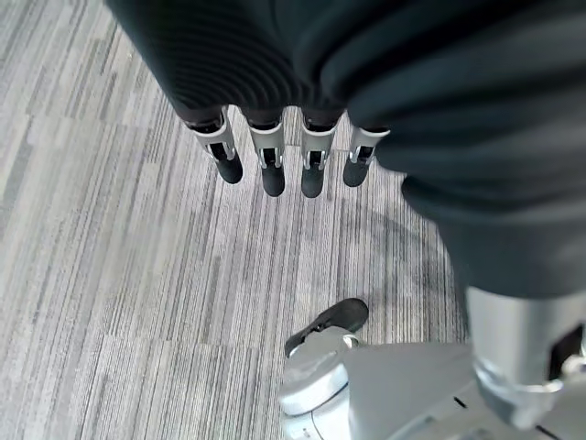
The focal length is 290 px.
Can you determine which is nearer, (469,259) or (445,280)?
(469,259)

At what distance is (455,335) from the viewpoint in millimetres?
558

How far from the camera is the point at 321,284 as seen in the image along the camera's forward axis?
56.5 centimetres

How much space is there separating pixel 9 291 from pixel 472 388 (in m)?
0.741

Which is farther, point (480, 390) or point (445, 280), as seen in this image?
point (445, 280)

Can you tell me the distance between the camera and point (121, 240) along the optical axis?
56.4 centimetres

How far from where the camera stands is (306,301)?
1.829 feet

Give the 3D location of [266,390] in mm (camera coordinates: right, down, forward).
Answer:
(-61, 279, 521)

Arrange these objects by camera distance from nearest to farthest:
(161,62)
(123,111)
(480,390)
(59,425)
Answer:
(161,62)
(480,390)
(59,425)
(123,111)

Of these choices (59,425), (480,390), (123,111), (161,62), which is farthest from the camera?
(123,111)

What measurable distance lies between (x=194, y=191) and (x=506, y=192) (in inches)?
23.81

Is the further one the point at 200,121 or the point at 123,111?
the point at 123,111

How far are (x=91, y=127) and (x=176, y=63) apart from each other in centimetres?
71.1

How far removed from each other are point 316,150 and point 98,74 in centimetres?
75.2

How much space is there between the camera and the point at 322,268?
0.573 meters

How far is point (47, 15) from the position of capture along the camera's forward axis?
668 millimetres

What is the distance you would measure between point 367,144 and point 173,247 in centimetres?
53.1

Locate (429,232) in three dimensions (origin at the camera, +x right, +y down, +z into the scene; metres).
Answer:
(0.270, -0.010, 0.598)

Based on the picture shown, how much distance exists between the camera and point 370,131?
103mm

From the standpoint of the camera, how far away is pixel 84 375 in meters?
0.511

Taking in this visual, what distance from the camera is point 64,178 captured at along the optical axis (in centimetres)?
58.5

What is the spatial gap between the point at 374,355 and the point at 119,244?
0.533 meters

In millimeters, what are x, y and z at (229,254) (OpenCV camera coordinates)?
(-142, 34, 569)
